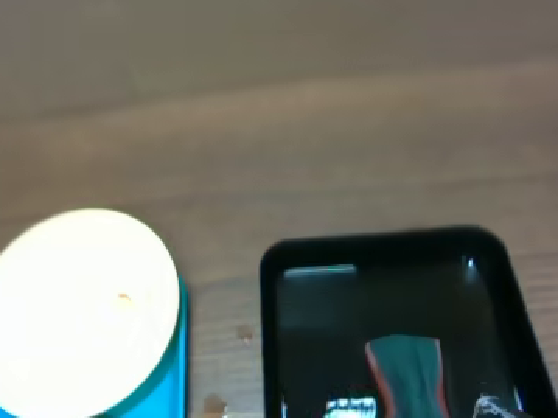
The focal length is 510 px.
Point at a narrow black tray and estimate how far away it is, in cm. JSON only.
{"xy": [322, 334], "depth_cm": 39.9}
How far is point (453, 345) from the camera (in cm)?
37.8
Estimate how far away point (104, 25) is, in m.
0.53
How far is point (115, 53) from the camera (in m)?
0.56
